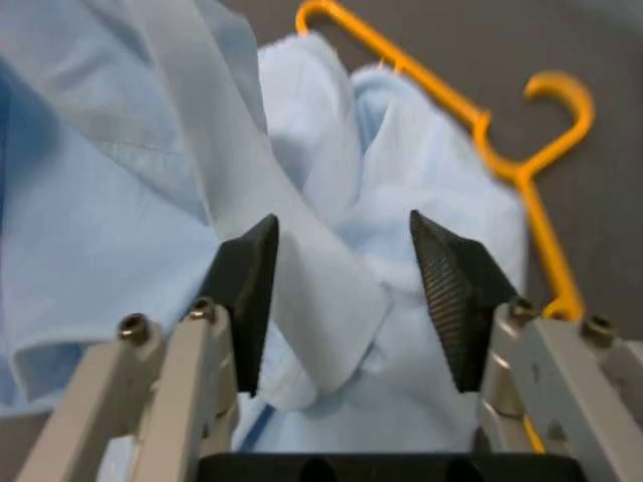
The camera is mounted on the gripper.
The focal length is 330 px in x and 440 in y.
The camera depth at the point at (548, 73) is 328mm.
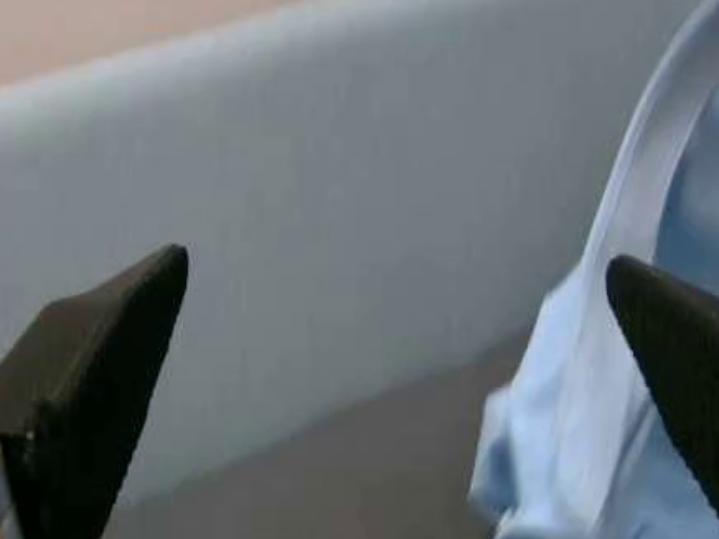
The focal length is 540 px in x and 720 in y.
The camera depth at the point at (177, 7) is 633mm.
